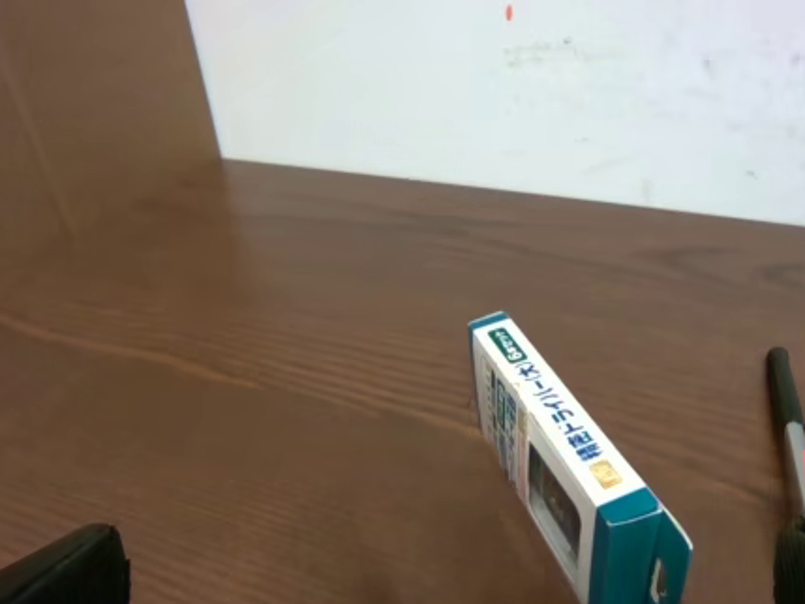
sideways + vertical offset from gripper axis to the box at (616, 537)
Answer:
5.0 cm to the right and 8.0 cm down.
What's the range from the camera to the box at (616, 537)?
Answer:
Approximately 20.7 cm.
